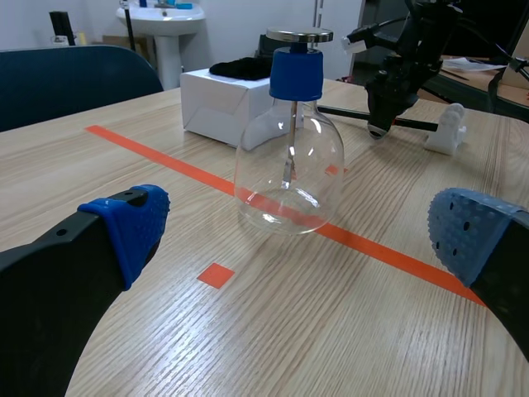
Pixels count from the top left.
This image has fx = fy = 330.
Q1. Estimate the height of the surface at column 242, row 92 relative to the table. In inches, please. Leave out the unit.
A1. 2.9

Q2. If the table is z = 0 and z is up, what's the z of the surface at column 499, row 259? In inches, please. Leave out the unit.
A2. 4.9

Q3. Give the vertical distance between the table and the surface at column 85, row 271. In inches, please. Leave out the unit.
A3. 4.7

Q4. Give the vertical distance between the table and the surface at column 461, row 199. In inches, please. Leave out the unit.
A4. 5.2

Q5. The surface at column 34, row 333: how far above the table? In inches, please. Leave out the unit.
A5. 4.7

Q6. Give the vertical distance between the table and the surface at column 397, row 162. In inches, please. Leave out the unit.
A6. 0.0

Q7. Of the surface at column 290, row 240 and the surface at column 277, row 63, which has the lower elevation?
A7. surface at column 290, row 240

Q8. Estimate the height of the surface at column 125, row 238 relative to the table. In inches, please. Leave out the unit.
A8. 4.6

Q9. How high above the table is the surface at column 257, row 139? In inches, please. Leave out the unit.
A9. 3.1

